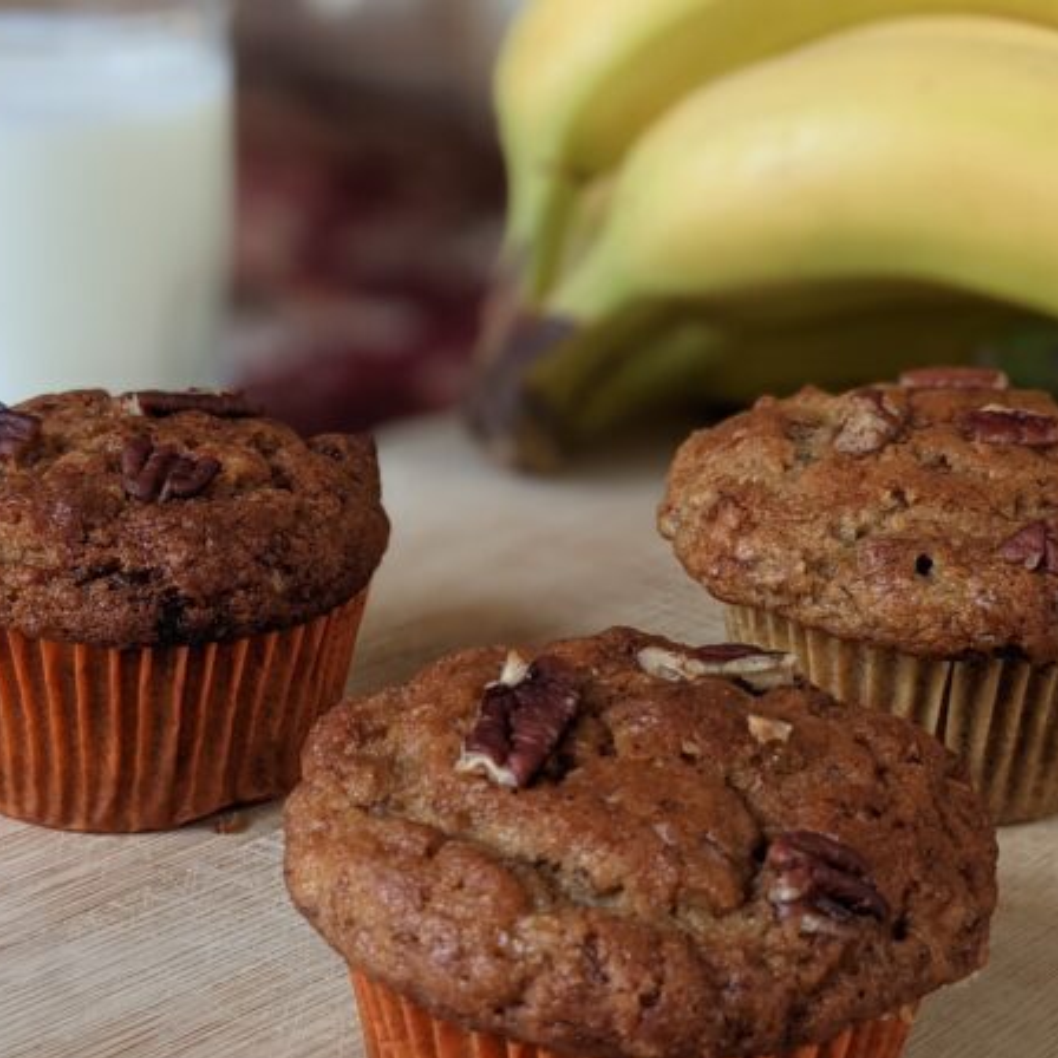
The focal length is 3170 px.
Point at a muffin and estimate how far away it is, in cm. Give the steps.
Location: (634, 929)
Edges: (286, 858), (981, 964)
Size in the image = √((981 − 286)² + (964 − 858)²) = 703 px
Actual size ≈ 7.6 cm
Distance from the camera = focal length × actual size ÷ size in the image = 3170 × 7.6 ÷ 703 = 34.3 cm
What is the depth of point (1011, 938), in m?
0.402
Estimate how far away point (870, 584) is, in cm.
40.4
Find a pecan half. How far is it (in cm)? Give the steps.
Location: (721, 664)
Edges: (636, 660), (797, 669)
Size in the image = √((797 − 636)² + (669 − 660)²) = 161 px
Actual size ≈ 1.9 cm
Distance from the camera = focal length × actual size ÷ size in the image = 3170 × 1.9 ÷ 161 = 37.4 cm
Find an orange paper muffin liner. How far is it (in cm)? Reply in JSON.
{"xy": [128, 719], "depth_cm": 41.1}
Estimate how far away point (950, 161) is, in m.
0.469
